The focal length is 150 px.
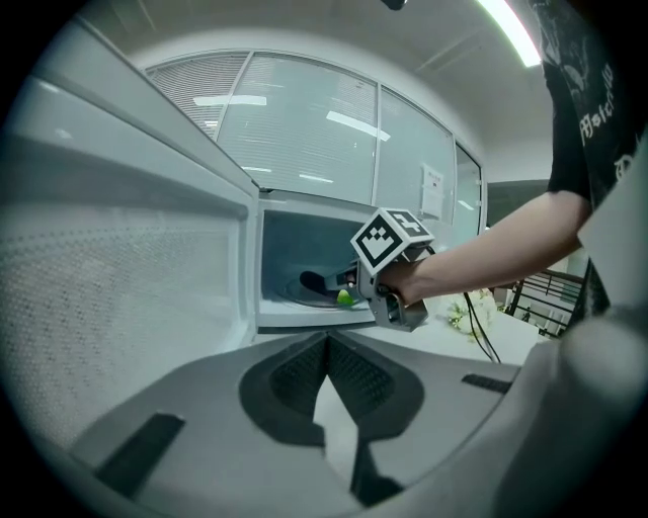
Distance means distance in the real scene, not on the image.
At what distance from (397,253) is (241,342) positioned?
0.223 m

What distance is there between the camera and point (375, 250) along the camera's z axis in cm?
18.9

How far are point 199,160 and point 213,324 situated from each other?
0.140 m

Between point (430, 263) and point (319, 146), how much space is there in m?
0.989

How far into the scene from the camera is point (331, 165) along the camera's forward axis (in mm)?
877

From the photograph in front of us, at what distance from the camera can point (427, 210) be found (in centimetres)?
117.9

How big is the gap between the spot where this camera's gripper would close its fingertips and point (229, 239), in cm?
14.2

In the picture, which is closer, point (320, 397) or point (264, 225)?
point (320, 397)

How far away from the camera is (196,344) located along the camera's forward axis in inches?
3.64

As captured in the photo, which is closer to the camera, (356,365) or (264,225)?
(356,365)

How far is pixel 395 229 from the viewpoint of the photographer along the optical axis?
171 mm

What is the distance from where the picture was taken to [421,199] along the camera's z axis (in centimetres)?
113.8

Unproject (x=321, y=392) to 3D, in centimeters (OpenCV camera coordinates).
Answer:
(-0.5, 16.9, 15.7)

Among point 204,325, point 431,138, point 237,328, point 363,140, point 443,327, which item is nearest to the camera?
point 204,325

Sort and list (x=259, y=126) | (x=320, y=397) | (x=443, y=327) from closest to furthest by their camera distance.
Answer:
(x=320, y=397) < (x=443, y=327) < (x=259, y=126)

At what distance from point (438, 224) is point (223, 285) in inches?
15.49

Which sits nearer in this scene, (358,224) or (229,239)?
(229,239)

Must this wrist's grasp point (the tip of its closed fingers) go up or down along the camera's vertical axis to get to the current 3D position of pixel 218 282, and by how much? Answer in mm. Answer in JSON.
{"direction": "up", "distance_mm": 29}

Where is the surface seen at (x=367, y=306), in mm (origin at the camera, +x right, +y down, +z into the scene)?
(94, 108, 330)

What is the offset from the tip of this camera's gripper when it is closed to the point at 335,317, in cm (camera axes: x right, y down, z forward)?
(1.2, 6.3, 17.9)

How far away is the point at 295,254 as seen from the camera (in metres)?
0.520

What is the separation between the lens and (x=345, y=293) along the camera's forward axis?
0.305 meters

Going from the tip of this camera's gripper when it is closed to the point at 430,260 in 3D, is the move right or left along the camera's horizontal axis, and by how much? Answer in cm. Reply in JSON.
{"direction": "right", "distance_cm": 12.1}

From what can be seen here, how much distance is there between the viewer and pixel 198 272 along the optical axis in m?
0.101

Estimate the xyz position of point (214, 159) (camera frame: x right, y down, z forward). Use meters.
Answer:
(-0.080, -0.072, 0.084)

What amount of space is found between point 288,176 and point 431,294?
0.911 m

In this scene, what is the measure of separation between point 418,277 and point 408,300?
38 mm
